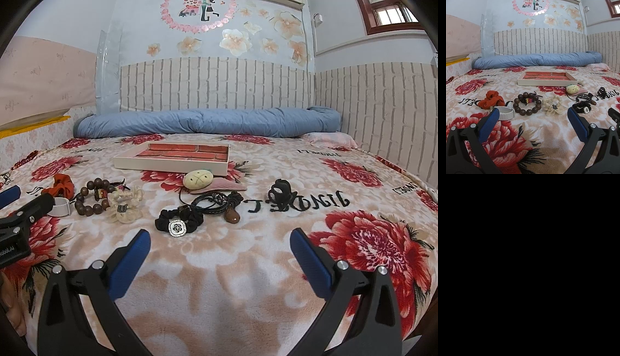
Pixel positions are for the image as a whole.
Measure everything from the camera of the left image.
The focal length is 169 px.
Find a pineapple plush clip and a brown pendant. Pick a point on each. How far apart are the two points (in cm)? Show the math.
Pineapple plush clip: pixel (197, 178), depth ≈ 31.8 cm
Brown pendant: pixel (232, 216), depth ≈ 25.9 cm
Gap in the image plane ≈ 8.6 cm
Depth gap = 31.8 − 25.9 = 5.9 cm
Distance = √(gap in the image plane² + depth gap²) = √(8.6² + 5.9²) = 10.4 cm
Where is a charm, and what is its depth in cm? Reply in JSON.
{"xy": [179, 220], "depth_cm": 21.5}
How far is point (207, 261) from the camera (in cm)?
16.8
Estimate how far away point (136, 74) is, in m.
1.16
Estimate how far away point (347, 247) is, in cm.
16.8
